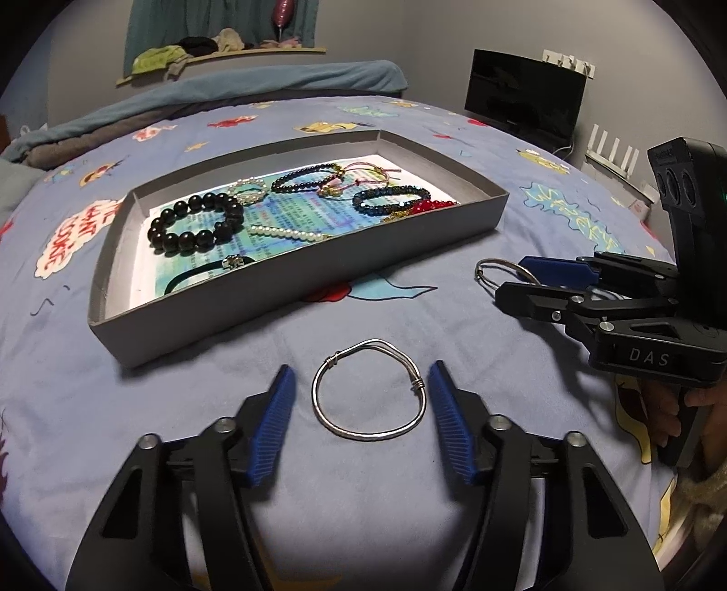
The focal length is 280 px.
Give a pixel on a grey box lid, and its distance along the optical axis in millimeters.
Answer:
[291,277], 130 millimeters

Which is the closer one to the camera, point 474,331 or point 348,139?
point 474,331

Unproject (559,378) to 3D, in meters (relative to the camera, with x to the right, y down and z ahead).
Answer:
(0.099, 0.039, 0.113)

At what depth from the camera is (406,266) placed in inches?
6.63

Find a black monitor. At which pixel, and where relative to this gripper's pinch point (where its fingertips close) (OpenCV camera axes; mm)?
(523, 96), offset (840, -1105, 863)

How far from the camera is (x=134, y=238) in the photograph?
0.565 feet

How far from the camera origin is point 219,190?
0.759 feet

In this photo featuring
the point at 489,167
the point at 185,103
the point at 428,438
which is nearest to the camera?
the point at 428,438

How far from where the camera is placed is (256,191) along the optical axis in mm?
233

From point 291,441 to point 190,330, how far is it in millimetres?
70

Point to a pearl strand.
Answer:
[286, 234]

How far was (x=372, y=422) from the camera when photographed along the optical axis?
102mm

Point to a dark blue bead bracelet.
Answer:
(391, 200)

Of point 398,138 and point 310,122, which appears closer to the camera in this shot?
point 398,138

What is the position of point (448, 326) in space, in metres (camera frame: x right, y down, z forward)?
(0.043, 0.013, 0.137)

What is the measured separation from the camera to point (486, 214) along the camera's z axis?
0.628ft

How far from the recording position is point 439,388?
10.2 cm

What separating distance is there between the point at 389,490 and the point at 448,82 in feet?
7.091

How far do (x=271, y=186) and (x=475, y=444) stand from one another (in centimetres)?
26.1

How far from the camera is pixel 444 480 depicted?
0.278ft

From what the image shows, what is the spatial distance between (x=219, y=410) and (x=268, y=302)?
0.057 meters

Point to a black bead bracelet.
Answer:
(196,223)
